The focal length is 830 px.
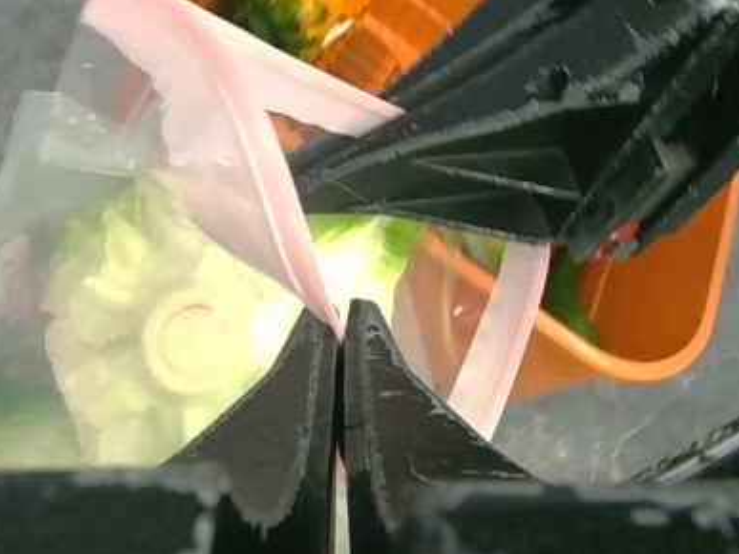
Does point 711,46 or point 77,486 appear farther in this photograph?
point 711,46

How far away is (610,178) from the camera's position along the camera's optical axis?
0.695ft

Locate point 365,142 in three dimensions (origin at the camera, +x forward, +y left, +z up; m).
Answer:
(0.208, 0.001, 0.034)

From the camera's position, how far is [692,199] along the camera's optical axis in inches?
8.25

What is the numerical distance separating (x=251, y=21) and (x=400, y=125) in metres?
0.341

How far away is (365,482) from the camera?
76 millimetres

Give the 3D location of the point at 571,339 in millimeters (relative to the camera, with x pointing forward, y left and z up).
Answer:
(418, -101, -30)

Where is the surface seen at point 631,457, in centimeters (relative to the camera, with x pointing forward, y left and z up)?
(63.4, -19.6, -13.4)

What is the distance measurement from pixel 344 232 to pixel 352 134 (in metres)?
0.031

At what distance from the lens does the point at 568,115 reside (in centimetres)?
20.6

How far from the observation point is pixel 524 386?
501 millimetres

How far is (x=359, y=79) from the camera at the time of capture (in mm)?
613

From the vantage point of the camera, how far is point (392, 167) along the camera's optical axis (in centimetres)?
21.0

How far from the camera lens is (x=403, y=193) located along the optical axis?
0.223 metres

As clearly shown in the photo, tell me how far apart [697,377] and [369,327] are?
63.4cm

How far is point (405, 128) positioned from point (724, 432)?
58.4 cm

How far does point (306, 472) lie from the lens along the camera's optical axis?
0.259ft

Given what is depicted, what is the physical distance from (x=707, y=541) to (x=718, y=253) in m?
0.507

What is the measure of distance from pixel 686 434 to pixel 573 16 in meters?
0.553
